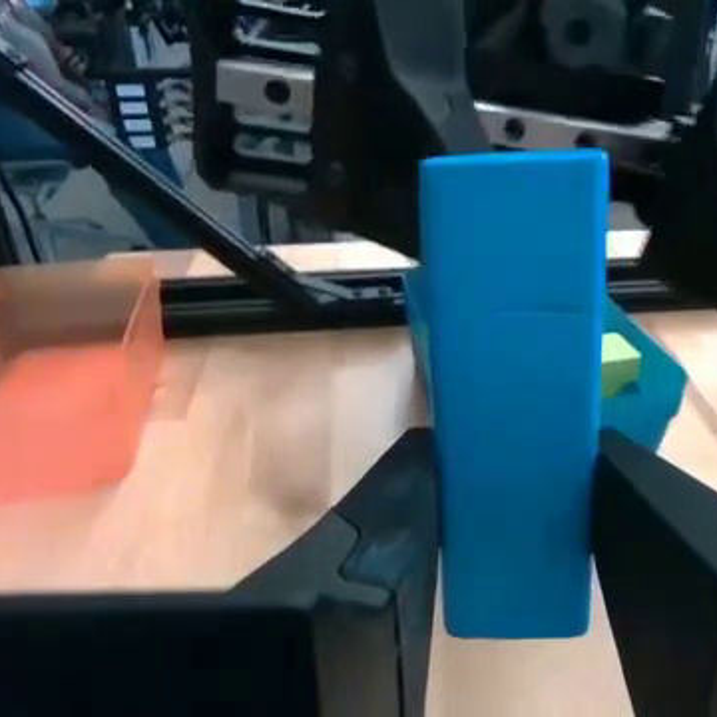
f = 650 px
[request] The long blue block — how wide is it in reality?
[reply] 2.5 cm
[request] Tell me how far into the scene the long blue block sits, measured from the camera.
Options: 33.7 cm | 17.7 cm | 9.3 cm | 4.9 cm
[reply] 9.3 cm
